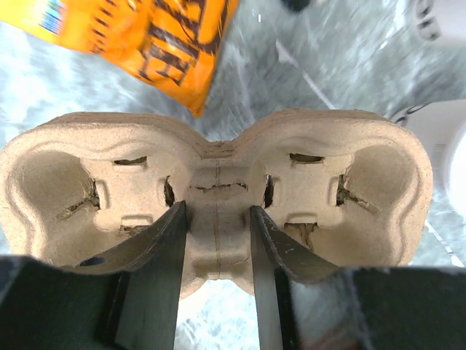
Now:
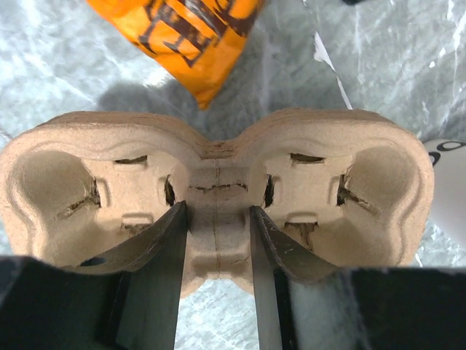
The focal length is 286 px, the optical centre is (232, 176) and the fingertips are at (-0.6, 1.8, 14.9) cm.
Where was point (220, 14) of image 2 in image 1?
[192, 43]
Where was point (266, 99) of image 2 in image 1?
[247, 100]
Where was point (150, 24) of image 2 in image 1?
[145, 61]
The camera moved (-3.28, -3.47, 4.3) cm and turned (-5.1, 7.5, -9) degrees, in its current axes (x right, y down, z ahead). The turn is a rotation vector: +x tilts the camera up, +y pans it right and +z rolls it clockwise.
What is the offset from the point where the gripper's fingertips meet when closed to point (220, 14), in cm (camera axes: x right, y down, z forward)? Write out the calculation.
In image 1: (192, 43)
Lens distortion: small
With the camera's turn undone = (192, 43) rotated by (5.1, -7.5, 9) degrees = (175, -1)
Parallax in x = 175 − 220 = -45 px
Pixels from centre = 175 − 232 = -57 px
Depth = (focal length × move right − pixels from centre × move ahead) / parallax = (286 × (-3.28) − (-57) × 4.3) / (-45) = (-938.08 − (-245.1)) / (-45) = -692.98 / (-45) = 15.4 cm
Right of the camera = (x − centre x) × depth / focal length = (220 − 232) × 15.4 / 286 = -0.6 cm
Down from the camera = (y − centre y) × depth / focal length = (14 − 176) × 15.4 / 286 = -8.7 cm
From the fingertips = (right, down, depth) − fingertips = (-0.6, -8.7, 15.4) − (-0.6, 1.8, 14.9) = (0.0, -10.5, 0.5) cm
Is that point where the fingertips would close? no
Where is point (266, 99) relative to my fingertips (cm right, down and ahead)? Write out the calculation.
In image 1: (247, 100)
Lens distortion: small
With the camera's turn undone = (247, 100) rotated by (5.1, -7.5, 9) degrees = (224, 73)
Parallax in x = 224 − 266 = -42 px
Pixels from centre = 224 − 232 = -8 px
Depth = (focal length × move right − pixels from centre × move ahead) / parallax = (286 × (-3.28) − (-8) × 4.3) / (-42) = (-938.08 − (-34.4)) / (-42) = -903.68 / (-42) = 21.5 cm
Right of the camera = (x − centre x) × depth / focal length = (266 − 232) × 21.5 / 286 = 2.6 cm
Down from the camera = (y − centre y) × depth / focal length = (99 − 176) × 21.5 / 286 = -5.8 cm
From the fingertips = (right, down, depth) − fingertips = (2.6, -5.8, 21.5) − (-0.6, 1.8, 14.9) = (3.2, -7.6, 6.6) cm
Is that point where the fingertips would close? no
